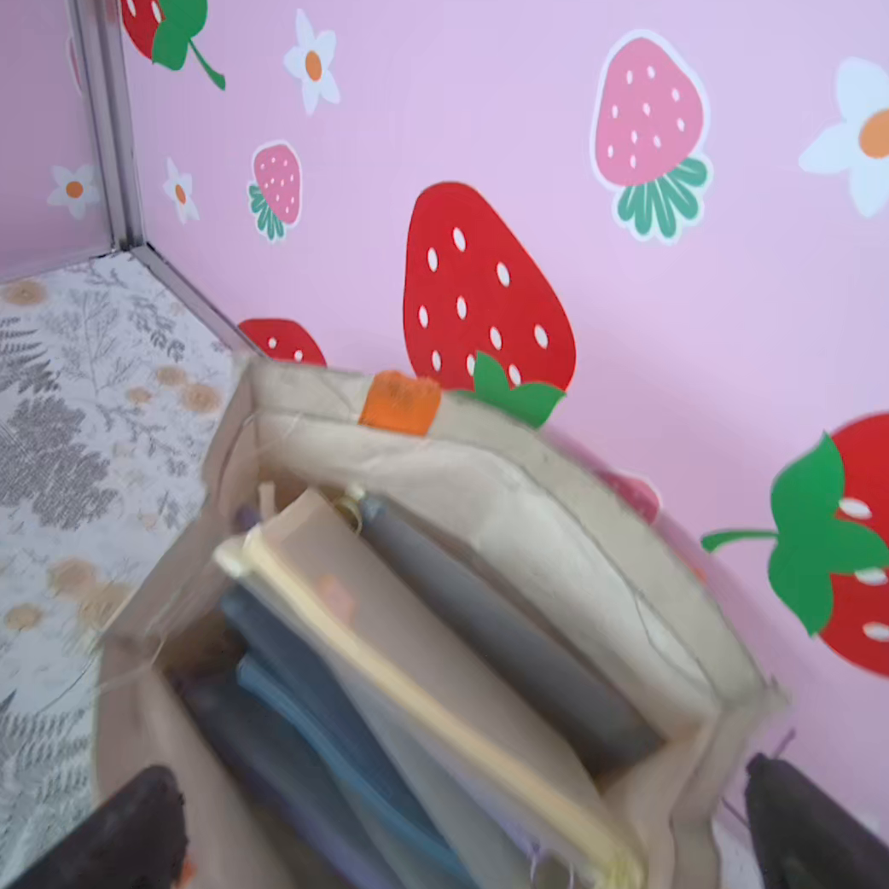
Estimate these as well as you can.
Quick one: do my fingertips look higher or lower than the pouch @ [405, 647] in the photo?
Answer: lower
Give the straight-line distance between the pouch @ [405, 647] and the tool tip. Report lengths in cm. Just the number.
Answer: 17.9
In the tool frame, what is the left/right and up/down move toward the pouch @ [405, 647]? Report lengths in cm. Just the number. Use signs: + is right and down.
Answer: [-2.8, 10.1]
